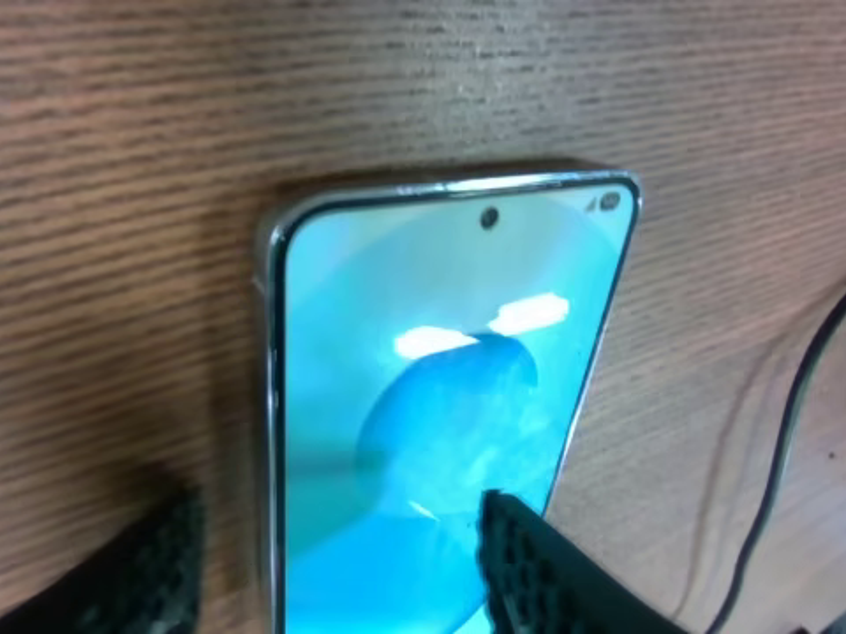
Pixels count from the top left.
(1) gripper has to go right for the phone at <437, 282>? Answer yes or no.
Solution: Yes
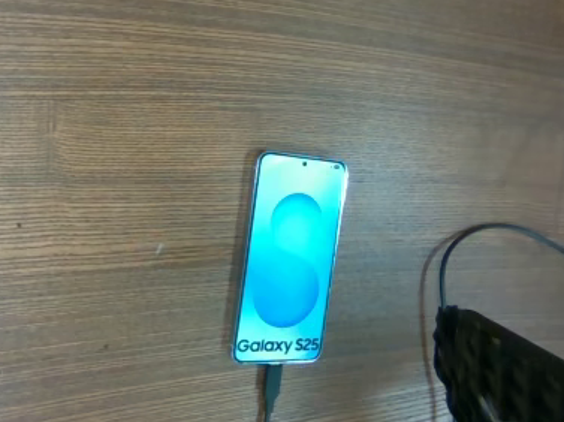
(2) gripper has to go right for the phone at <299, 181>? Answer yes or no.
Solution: Yes
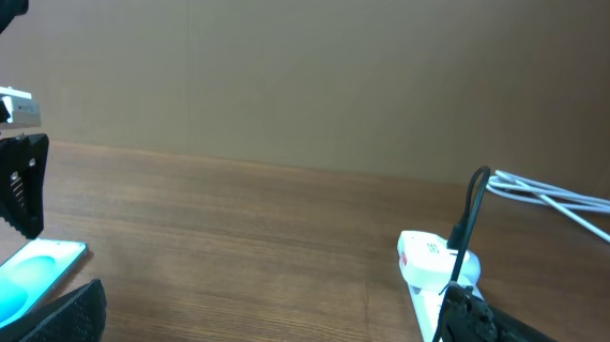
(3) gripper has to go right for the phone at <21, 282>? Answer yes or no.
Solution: No
